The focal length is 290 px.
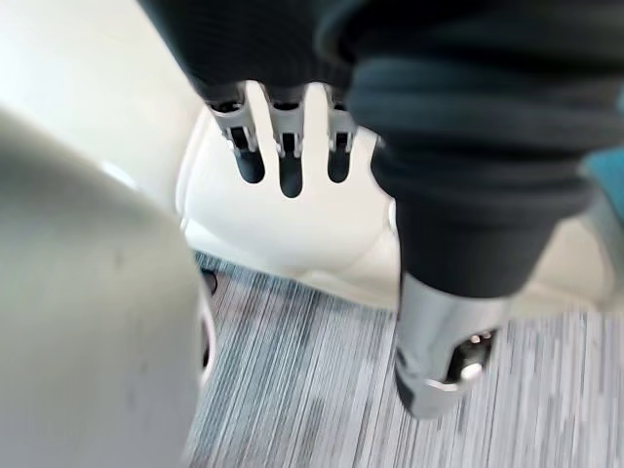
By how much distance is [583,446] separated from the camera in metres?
0.92

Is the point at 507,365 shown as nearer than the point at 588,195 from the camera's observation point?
No

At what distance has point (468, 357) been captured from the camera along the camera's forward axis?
0.07m

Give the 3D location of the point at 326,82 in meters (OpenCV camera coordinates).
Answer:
(0.001, -0.038, 0.070)

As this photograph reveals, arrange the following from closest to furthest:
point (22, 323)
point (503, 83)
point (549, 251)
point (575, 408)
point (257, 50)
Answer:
point (503, 83) < point (257, 50) < point (22, 323) < point (549, 251) < point (575, 408)

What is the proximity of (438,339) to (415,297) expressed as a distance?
0.036ft

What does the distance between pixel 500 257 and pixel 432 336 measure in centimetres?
2.4

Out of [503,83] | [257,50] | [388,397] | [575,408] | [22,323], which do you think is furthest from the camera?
[575,408]

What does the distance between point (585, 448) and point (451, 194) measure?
1.36 m

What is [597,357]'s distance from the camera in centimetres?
103.8

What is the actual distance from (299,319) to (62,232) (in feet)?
1.72

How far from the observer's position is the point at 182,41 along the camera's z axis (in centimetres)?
6.4

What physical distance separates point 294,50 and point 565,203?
5.7 centimetres

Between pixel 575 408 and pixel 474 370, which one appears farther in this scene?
pixel 575 408

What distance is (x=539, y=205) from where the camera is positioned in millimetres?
49

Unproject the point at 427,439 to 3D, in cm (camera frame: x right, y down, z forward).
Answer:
(25.2, 46.8, 70.2)

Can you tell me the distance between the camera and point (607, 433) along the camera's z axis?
3.224ft

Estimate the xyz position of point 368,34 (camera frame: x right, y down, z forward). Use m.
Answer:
(0.008, -0.033, 0.048)

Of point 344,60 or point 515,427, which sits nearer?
point 344,60

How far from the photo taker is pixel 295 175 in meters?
0.18

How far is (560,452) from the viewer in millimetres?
864

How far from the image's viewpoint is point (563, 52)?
38 mm
